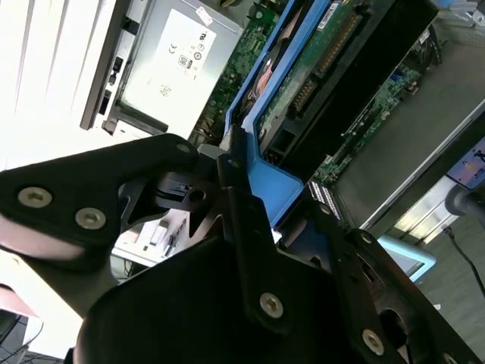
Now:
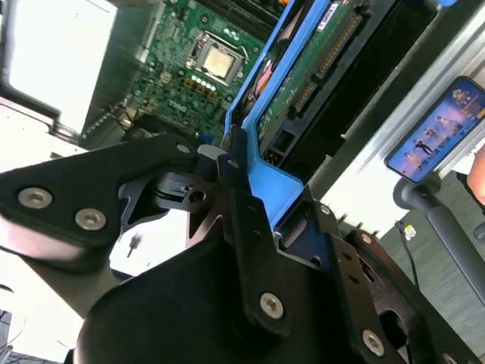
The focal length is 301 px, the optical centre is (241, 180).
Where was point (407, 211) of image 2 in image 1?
[456, 217]
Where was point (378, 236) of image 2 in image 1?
[426, 241]
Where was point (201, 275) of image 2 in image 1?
on the gripper
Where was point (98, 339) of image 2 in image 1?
on the gripper
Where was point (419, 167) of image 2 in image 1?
[475, 176]
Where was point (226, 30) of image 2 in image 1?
hidden
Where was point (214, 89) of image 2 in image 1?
hidden
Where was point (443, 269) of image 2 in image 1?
[458, 271]
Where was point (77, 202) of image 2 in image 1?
on the gripper
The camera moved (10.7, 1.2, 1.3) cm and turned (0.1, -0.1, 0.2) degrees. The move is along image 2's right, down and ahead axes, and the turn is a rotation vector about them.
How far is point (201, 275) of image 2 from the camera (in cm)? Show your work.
Match in image 1: it moves with the camera, so can't triangulate
Depth by eye ≈ 7.1 cm
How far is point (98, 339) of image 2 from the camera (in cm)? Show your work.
Match in image 1: it moves with the camera, so can't triangulate
Depth by eye ≈ 5.1 cm
